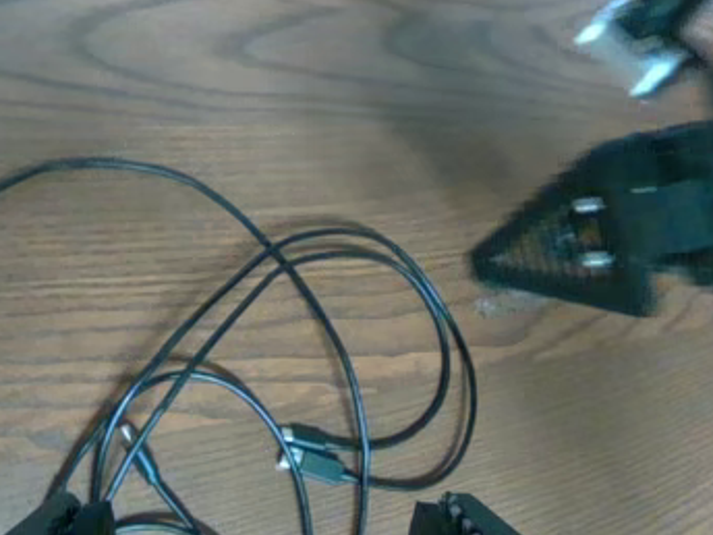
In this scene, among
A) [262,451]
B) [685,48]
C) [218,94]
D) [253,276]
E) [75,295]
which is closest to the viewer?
[685,48]

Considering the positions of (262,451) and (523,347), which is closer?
(262,451)

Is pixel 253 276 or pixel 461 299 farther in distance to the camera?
pixel 461 299

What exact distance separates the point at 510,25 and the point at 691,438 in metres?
0.374

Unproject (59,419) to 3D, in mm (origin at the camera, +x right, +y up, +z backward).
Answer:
(-156, -80, -333)

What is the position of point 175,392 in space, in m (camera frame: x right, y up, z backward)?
(-0.097, -0.067, -0.347)

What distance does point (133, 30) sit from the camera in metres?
0.427

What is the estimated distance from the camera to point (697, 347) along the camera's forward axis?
60.6 cm

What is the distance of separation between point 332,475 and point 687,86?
56.1 centimetres

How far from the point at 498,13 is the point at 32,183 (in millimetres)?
430

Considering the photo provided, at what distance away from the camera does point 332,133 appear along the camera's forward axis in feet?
1.582

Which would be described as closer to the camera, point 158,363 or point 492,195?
point 158,363

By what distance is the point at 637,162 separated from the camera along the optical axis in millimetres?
259

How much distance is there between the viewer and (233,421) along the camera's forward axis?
0.381 metres

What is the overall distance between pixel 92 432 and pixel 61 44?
23.7 cm

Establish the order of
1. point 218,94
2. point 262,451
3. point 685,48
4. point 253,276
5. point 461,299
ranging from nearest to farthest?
1. point 685,48
2. point 262,451
3. point 253,276
4. point 218,94
5. point 461,299

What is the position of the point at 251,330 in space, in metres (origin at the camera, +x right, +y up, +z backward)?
(-0.064, -0.039, -0.405)

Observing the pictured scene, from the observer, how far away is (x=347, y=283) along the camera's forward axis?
1.476 ft

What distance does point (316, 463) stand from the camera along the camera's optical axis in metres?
0.392

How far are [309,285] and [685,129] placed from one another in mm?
233

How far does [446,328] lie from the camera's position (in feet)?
1.575

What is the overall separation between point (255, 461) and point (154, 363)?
82 mm

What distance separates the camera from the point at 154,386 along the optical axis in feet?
1.194
